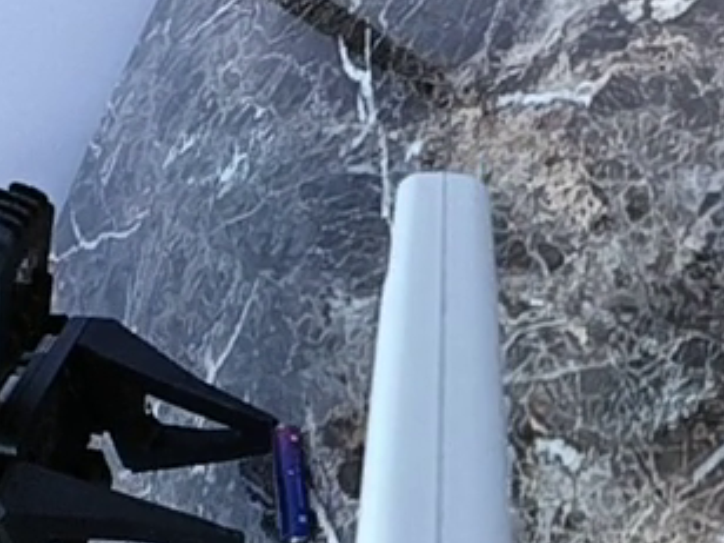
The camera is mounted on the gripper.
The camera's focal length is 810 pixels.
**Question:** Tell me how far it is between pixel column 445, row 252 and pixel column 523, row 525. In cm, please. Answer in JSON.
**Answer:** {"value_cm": 10.3}

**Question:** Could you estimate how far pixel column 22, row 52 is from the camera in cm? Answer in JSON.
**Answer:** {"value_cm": 76.0}

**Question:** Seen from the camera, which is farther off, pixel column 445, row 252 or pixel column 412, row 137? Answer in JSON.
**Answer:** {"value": "pixel column 412, row 137"}

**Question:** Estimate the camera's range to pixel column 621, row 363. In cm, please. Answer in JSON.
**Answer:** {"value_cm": 18.5}

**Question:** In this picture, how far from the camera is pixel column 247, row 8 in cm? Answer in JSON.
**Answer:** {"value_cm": 51.4}

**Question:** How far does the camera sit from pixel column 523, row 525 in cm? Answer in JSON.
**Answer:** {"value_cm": 19.0}

